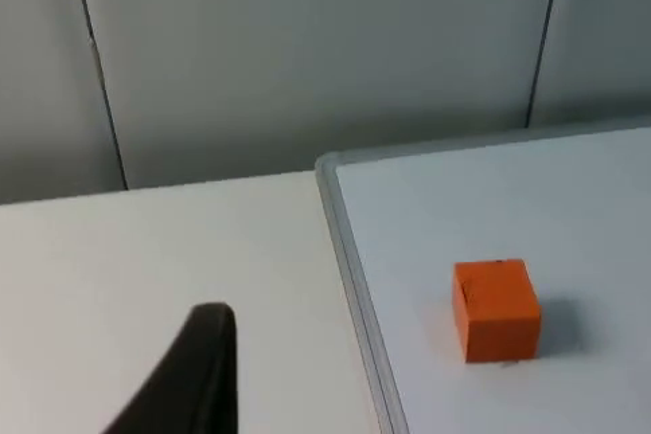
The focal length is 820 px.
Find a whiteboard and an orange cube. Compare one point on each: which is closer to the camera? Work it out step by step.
Whiteboard: pixel (597, 208), depth ≈ 70.8 cm
Orange cube: pixel (495, 307), depth ≈ 56.7 cm
Compare the depths: 56.7 < 70.8
Closer: orange cube
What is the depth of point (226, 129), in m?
0.801
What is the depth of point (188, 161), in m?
0.822
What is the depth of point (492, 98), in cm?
79.9
